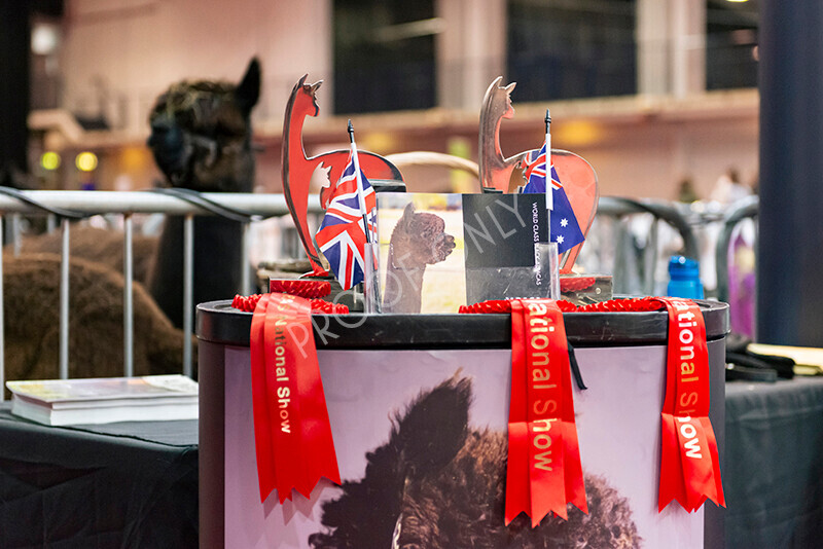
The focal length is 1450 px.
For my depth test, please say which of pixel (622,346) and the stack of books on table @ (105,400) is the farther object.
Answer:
The stack of books on table @ (105,400)
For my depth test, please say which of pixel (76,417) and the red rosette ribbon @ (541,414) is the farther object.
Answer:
Pixel (76,417)
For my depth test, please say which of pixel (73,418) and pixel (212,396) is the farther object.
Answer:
Pixel (73,418)
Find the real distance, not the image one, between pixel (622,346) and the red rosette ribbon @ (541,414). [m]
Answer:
Roughly 0.12m
